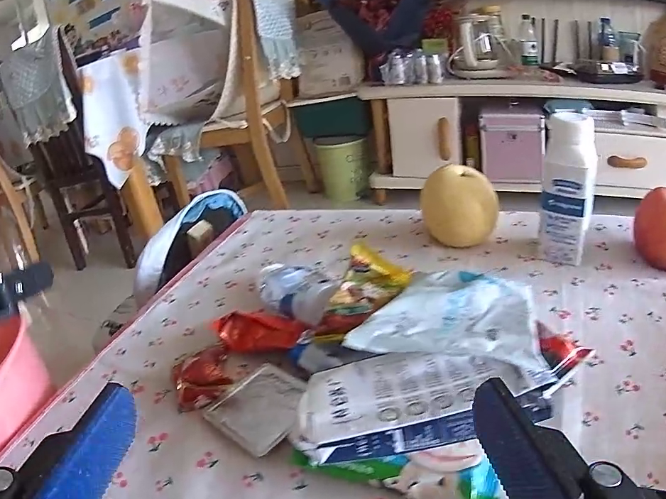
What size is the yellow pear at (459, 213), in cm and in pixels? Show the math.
Real size ≈ 8.0 cm
Endpoints: (459, 165), (459, 247)
Size in the image = 247 − 165 = 82 px
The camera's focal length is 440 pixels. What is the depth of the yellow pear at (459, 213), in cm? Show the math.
Depth = focal length × real size ÷ size in the image = 440 × 8.0 ÷ 82 = 42.9 cm
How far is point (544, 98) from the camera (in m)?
1.24
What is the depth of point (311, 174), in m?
1.82
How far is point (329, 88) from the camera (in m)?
1.56
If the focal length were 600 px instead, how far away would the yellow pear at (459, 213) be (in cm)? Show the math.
Depth = focal length × real size ÷ size in the image = 600 × 8.0 ÷ 82 = 58.5 cm
